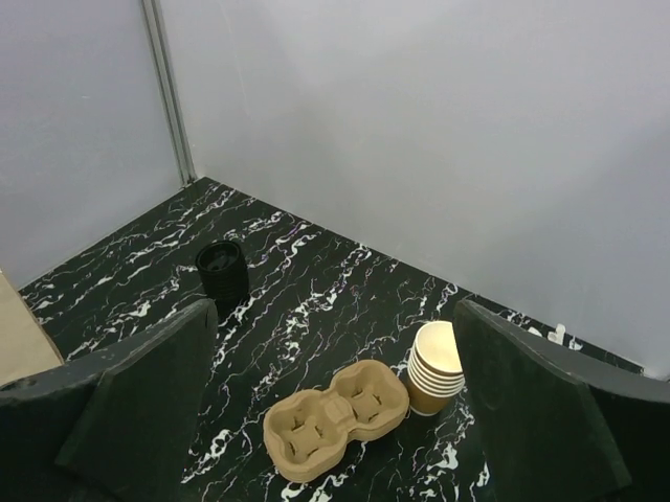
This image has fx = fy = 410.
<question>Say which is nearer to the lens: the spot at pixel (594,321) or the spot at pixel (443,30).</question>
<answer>the spot at pixel (443,30)</answer>
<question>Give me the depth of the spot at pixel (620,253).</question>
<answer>66.3 cm</answer>
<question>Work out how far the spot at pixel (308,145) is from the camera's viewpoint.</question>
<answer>87.5 cm</answer>
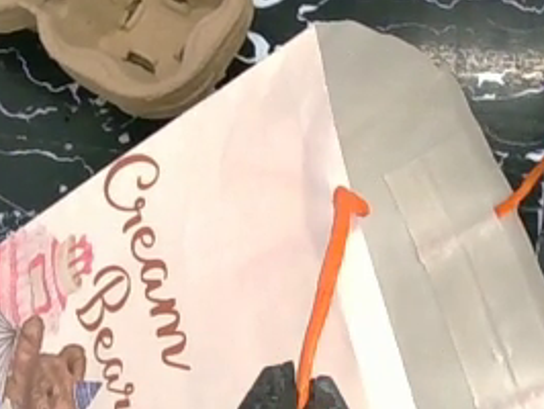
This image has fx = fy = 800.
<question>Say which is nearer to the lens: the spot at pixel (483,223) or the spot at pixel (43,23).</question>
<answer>the spot at pixel (483,223)</answer>
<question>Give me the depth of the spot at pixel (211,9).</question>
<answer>48.4 cm</answer>
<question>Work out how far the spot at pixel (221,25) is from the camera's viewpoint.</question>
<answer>44.1 cm</answer>
